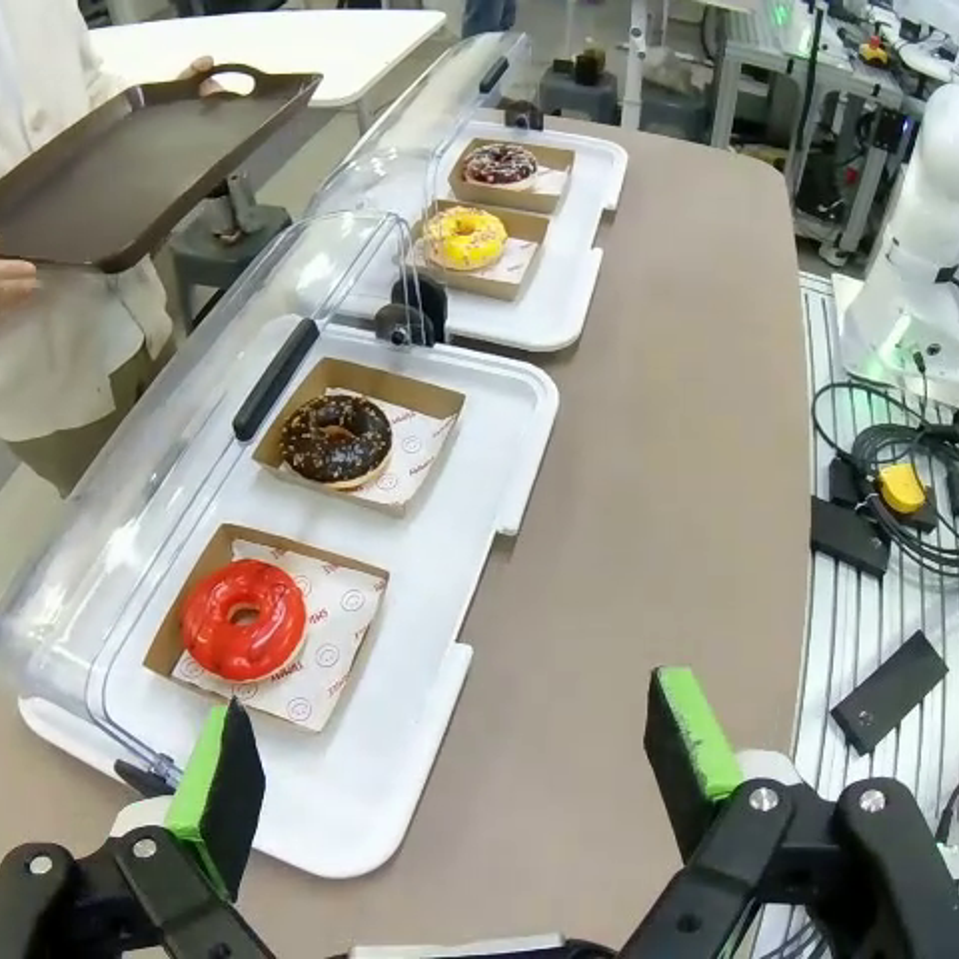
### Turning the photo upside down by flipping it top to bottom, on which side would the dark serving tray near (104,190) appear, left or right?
left

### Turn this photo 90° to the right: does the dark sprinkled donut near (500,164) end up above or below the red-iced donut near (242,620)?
below

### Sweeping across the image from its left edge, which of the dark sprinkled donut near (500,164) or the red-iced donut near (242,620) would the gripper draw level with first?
the red-iced donut

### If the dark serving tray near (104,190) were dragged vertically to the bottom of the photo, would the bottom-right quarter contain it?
no

